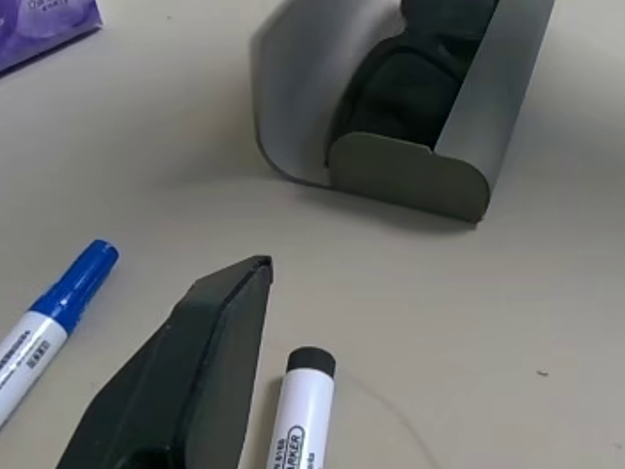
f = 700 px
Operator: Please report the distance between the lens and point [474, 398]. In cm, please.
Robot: 20 cm.
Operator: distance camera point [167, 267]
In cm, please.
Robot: 24 cm.
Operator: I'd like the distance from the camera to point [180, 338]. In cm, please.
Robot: 10 cm.
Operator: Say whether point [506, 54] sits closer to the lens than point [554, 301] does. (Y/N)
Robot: N.
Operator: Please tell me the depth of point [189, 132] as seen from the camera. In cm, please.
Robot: 29 cm.
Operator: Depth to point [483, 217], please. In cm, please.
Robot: 24 cm.
